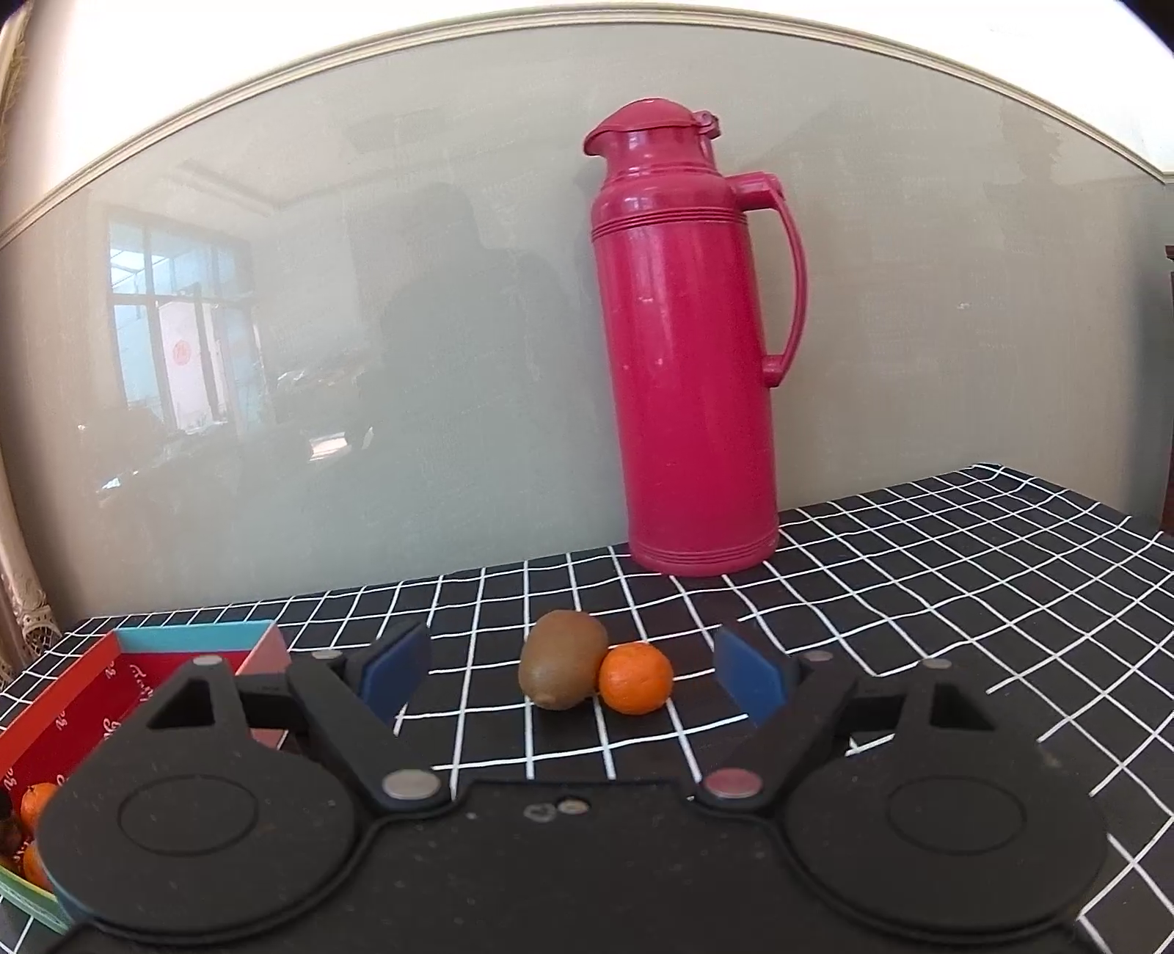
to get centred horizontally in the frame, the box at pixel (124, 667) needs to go right.
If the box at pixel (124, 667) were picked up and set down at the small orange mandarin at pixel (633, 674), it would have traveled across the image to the right.
